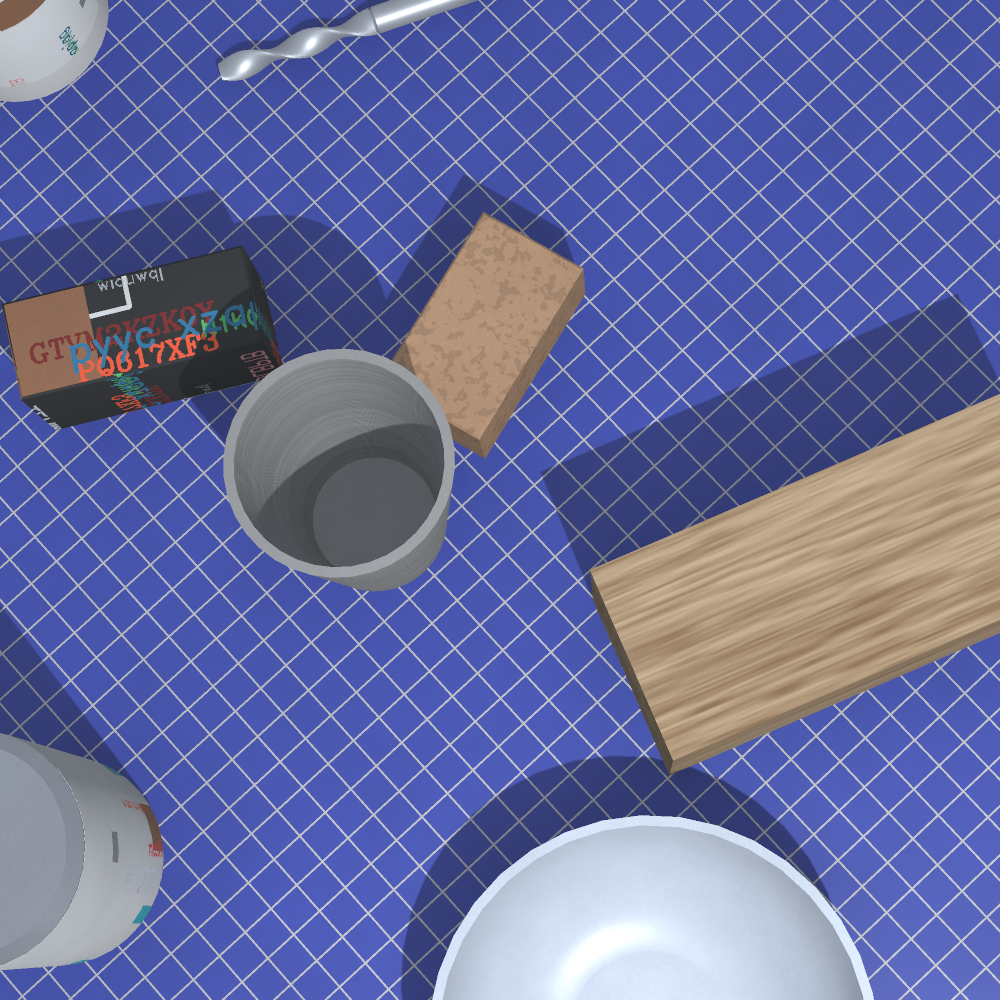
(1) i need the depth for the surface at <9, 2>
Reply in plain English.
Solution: The depth of the surface at <9, 2> is 0.749 m.
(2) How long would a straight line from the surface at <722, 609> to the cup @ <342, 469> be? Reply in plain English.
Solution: The straight-line distance between the surface at <722, 609> and the cup @ <342, 469> is 0.149 m.
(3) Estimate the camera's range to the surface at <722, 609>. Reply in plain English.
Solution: The depth of the surface at <722, 609> is 0.708 m.
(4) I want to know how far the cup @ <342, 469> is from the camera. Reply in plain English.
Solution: The distance from the camera to the cup @ <342, 469> is 0.792 m.
